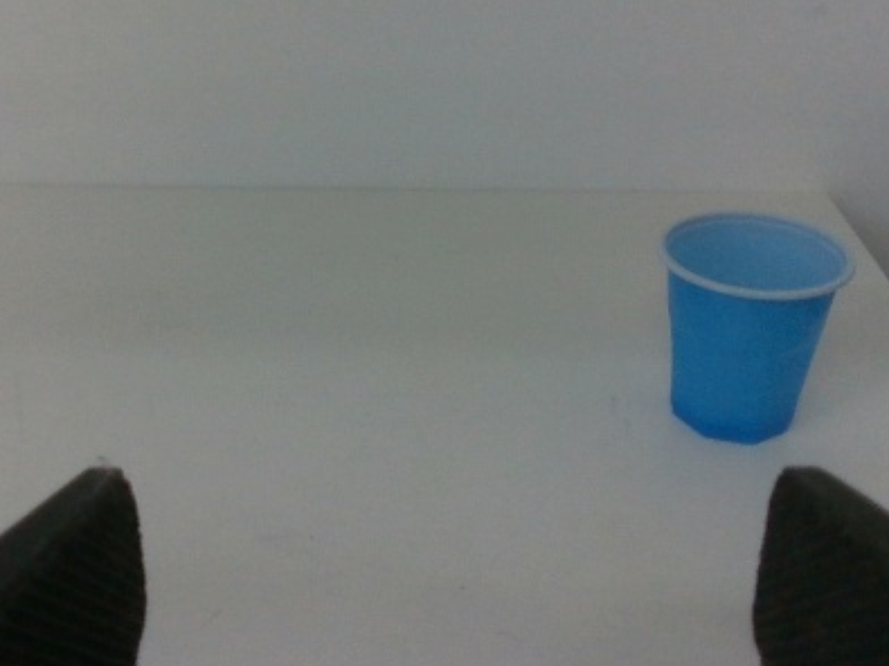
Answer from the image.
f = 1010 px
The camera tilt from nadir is 59°.
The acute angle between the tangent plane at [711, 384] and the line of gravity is 10°.
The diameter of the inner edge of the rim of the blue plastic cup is 6.0 centimetres.
